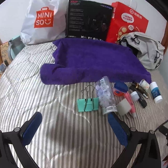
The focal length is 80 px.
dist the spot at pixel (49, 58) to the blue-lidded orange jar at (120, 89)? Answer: The distance is about 0.237 meters.
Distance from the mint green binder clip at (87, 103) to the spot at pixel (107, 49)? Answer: Approximately 0.287 meters.
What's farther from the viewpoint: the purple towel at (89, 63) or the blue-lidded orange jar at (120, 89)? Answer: I'd go with the purple towel.
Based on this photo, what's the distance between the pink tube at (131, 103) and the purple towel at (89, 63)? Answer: Roughly 0.169 meters in a straight line.
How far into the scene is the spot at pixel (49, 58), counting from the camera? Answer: Its depth is about 0.248 meters.
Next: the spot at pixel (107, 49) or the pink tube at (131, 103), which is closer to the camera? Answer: the pink tube at (131, 103)
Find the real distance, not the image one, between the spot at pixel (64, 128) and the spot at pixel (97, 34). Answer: Roughly 0.427 meters in a straight line.
